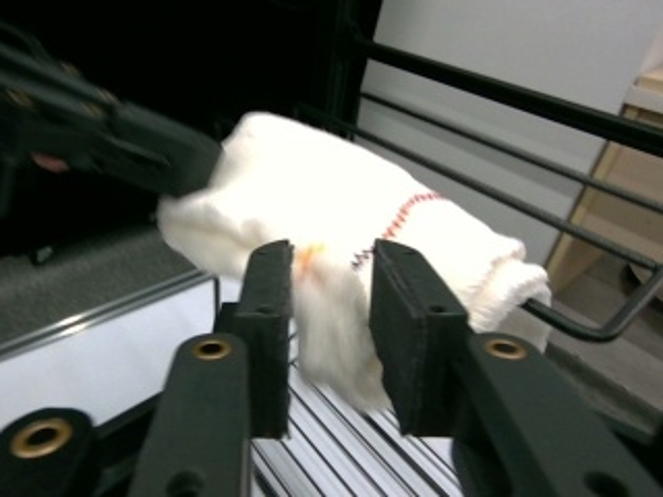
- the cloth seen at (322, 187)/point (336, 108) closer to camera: The cloth seen at (322, 187).
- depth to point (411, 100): 5.0 ft.
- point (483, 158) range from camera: 4.6 ft.
